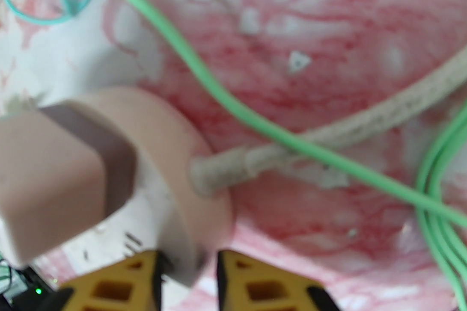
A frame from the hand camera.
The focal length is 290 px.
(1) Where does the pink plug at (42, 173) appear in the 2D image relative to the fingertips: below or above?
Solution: Above
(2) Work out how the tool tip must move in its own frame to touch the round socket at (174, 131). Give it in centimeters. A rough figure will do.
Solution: 1 centimeter to the left, then 4 centimeters up, then 2 centimeters forward
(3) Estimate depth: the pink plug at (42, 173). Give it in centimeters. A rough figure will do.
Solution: Approximately 6 centimeters
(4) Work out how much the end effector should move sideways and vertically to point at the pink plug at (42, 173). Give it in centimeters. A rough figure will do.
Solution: 4 centimeters to the left, then 5 centimeters up
